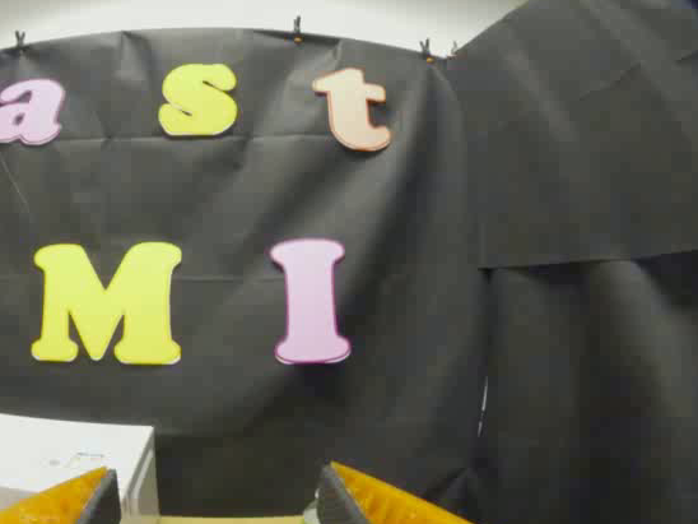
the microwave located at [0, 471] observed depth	32.2 cm
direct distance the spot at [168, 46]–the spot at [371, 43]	58.7 cm
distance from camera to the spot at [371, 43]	109.4 cm
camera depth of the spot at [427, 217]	102.3 cm
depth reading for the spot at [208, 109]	92.9 cm
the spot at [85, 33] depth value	85.7 cm
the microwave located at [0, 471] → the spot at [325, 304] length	74.1 cm
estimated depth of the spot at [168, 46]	91.8 cm
